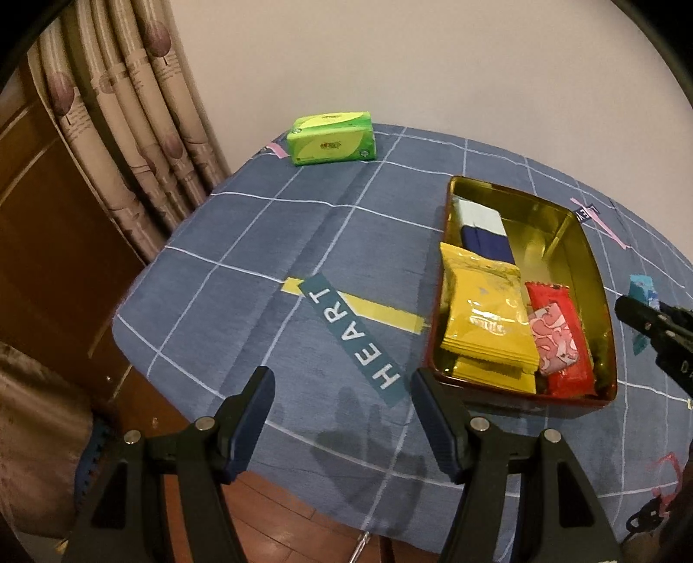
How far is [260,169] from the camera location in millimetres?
411

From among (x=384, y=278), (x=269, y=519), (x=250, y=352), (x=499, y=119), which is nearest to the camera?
(x=250, y=352)

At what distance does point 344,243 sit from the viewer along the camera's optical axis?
0.284 metres

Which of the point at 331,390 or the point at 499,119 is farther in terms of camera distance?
the point at 499,119

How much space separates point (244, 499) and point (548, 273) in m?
0.859

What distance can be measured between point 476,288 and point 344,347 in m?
0.116

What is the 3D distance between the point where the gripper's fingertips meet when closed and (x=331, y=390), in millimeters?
80

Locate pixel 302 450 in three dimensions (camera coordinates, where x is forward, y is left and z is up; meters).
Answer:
(0.177, 0.030, -0.115)

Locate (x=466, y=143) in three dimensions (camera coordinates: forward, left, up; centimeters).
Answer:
(40.8, -24.0, 29.9)

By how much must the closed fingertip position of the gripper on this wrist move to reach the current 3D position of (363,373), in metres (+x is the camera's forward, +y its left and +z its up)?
(0.076, -0.018, -0.025)

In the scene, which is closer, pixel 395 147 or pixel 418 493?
pixel 418 493

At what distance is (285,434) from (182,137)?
0.861 meters

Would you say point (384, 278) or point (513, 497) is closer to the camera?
point (513, 497)

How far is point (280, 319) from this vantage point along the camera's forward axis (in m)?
0.240

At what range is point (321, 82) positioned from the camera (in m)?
0.439

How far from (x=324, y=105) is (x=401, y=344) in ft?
1.836

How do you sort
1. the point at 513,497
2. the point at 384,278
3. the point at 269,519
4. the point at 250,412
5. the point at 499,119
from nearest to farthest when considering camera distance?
1. the point at 250,412
2. the point at 513,497
3. the point at 384,278
4. the point at 499,119
5. the point at 269,519

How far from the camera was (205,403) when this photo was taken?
0.202m

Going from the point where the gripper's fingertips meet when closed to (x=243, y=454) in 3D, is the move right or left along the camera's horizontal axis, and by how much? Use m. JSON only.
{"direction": "left", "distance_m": 0.031}

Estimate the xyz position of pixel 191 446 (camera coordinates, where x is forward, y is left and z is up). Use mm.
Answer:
(60, 44, -43)

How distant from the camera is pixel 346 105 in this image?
473 millimetres

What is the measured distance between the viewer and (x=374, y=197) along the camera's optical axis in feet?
1.067

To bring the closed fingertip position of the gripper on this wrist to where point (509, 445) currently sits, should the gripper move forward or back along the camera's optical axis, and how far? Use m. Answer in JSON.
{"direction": "back", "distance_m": 0.069}

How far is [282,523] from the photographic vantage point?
1.711 ft

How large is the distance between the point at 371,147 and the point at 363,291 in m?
0.256

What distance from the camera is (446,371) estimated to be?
0.155m

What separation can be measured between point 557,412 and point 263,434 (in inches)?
9.71
